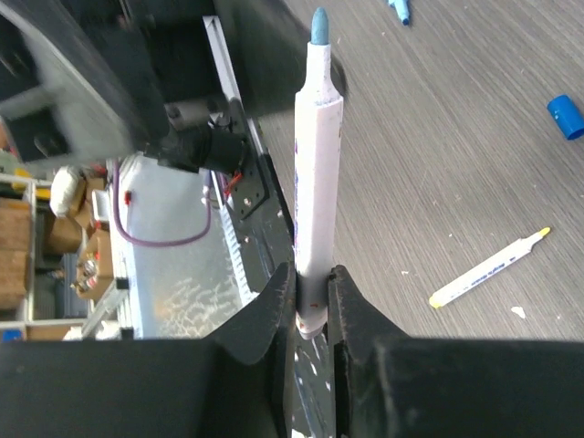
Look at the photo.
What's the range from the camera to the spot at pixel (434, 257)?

Estimated at 348 mm.

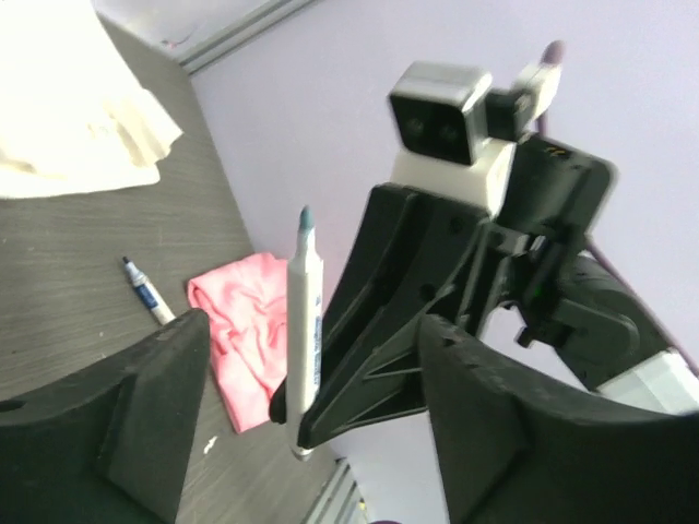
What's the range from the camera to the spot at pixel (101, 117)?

Estimated at 480 mm.

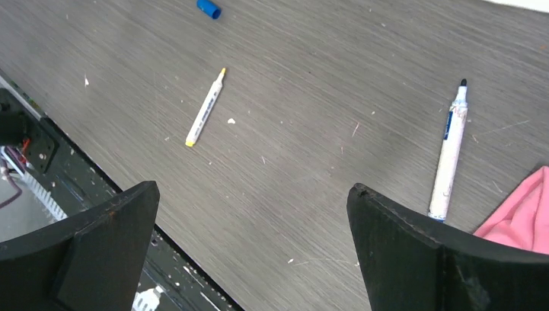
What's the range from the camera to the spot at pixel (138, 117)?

Estimated at 475 mm.

